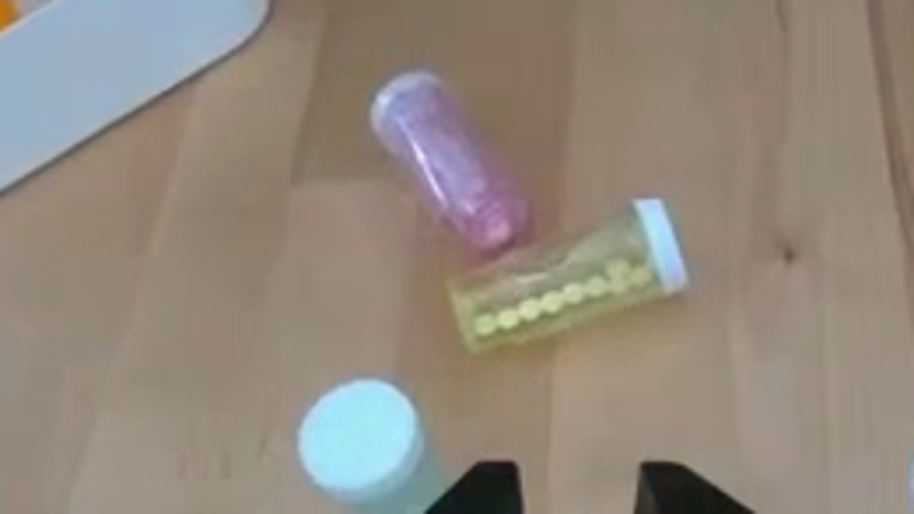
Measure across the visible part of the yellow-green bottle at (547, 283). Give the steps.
Physical span: about 6.6 cm
Endpoints: (453, 316), (678, 239)
Span in pixels = sqrt((678 - 453)^2 + (316 - 239)^2) = 238 px
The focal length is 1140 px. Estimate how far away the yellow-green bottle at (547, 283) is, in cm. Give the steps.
Distance = focal length * physical span / span in pixels = 1140 * 6.6 / 238 = 31.6 cm
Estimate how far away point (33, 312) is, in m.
0.38
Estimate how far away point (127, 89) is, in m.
0.41
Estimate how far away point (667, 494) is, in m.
0.10
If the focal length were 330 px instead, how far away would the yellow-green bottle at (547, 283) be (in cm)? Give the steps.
Distance = focal length * physical span / span in pixels = 330 * 6.6 / 238 = 9.2 cm
